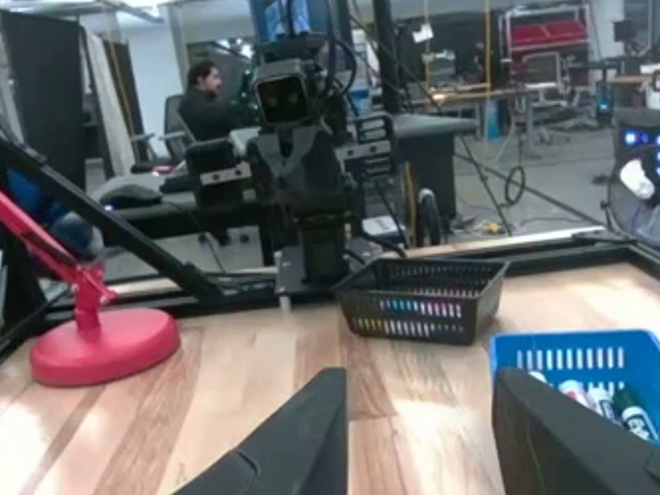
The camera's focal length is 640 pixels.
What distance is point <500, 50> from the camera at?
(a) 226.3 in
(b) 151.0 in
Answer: b
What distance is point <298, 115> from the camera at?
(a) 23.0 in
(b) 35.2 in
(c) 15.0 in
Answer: a
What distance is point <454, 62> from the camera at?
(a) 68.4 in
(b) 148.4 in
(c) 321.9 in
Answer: b
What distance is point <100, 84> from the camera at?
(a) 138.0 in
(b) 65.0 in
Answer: a
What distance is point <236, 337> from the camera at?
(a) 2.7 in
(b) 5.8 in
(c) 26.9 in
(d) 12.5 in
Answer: c
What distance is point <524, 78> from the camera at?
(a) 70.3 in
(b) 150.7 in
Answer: b
